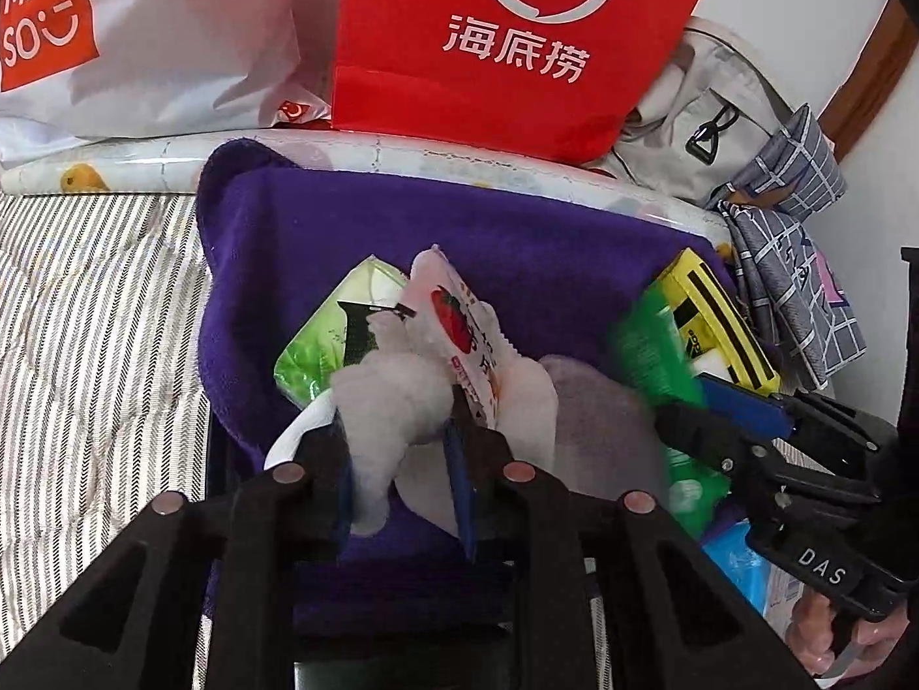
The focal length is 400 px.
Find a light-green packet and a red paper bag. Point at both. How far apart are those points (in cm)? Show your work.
Light-green packet: pixel (316, 344), depth ≈ 16.4 cm
Red paper bag: pixel (512, 4), depth ≈ 18.5 cm
Gap in the image plane ≈ 21.7 cm
Depth gap = 18.5 − 16.4 = 2.1 cm
Total distance = √(gap in the image plane² + depth gap²) = √(21.7² + 2.1²) = 21.8 cm
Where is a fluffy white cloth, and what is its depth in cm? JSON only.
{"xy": [396, 397], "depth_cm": 9.6}
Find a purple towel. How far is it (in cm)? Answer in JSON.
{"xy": [277, 247], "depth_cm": 19.0}
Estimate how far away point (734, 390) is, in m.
0.133
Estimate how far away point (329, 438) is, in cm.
9.2
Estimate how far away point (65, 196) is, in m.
0.201
